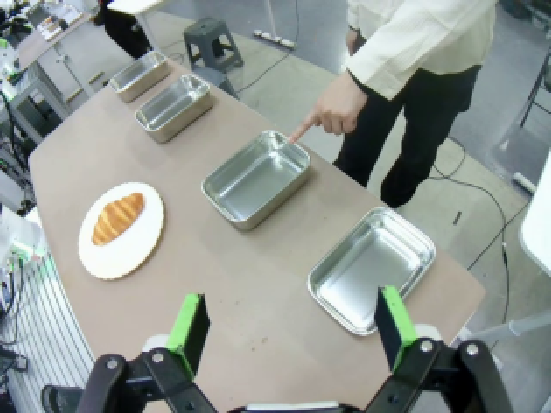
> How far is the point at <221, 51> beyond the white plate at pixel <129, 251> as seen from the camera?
About 180.8 centimeters
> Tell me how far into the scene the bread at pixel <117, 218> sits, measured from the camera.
About 58.1 centimeters
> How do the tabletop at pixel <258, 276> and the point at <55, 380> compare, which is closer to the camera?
The tabletop at pixel <258, 276>
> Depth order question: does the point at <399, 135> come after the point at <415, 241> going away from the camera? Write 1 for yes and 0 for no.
1
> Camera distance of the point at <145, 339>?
About 48.4 centimeters
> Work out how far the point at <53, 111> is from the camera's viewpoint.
About 213.6 centimeters
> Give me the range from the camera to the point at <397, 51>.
About 41.0 centimeters
